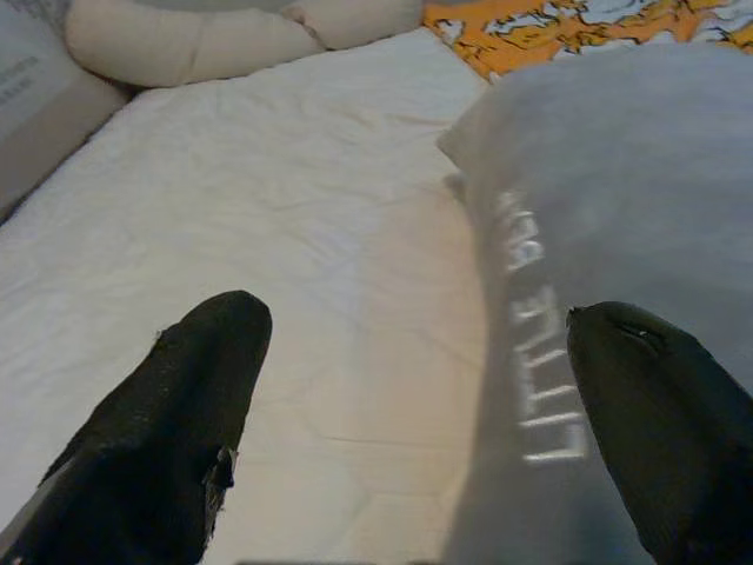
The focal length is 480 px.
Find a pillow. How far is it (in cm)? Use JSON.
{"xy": [344, 24], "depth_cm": 101.9}
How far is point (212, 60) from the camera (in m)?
1.008
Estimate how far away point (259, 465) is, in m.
0.303
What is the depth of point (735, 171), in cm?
20.7
